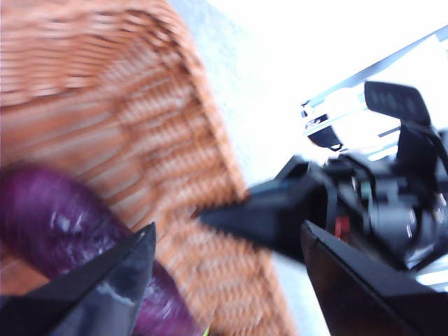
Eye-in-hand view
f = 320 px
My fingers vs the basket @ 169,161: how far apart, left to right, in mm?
Left: 48mm.
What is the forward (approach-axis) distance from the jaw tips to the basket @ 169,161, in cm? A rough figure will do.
12cm.
